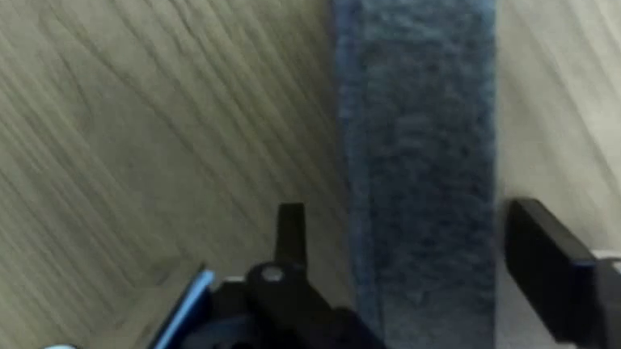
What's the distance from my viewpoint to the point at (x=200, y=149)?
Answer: That's 0.187m.
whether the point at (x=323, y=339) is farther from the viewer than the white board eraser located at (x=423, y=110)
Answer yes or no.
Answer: No.
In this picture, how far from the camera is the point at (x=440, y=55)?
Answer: Approximately 0.125m.
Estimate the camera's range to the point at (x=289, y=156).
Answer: Depth: 0.184m.
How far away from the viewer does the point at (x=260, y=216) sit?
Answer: Somewhere near 0.192m.
